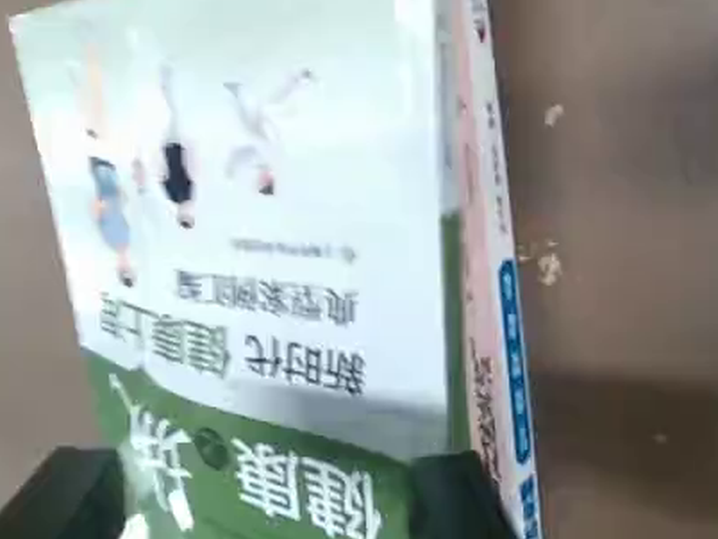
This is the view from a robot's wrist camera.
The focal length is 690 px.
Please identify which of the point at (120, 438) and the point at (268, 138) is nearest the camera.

point at (268, 138)

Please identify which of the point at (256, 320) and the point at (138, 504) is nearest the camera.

point at (256, 320)

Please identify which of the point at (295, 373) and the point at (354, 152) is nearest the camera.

point at (354, 152)

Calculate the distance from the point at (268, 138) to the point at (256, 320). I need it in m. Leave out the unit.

0.05

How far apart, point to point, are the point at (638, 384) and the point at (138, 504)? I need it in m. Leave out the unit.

0.20

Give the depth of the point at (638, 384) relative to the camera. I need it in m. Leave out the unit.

0.18

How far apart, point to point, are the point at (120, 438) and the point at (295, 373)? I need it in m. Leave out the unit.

0.12

